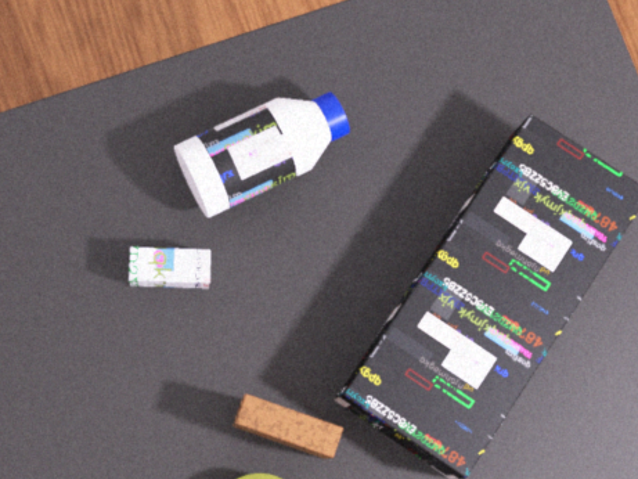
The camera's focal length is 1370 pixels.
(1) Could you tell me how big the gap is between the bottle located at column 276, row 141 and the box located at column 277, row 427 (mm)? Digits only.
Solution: 117
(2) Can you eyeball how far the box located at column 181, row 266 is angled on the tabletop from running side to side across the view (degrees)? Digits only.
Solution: 1
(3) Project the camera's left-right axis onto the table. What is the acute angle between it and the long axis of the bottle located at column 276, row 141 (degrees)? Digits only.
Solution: 27
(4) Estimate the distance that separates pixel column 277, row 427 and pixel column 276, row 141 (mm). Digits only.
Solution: 179
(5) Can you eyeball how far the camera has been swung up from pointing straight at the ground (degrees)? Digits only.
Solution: 12
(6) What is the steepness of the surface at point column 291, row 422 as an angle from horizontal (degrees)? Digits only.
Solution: 0
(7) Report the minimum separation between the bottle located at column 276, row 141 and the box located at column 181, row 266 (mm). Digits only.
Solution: 22
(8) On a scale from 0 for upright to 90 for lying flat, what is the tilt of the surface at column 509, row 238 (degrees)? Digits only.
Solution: 90
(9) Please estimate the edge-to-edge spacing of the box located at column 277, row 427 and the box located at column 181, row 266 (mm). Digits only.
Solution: 75
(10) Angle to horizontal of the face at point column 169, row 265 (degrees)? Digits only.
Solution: 0
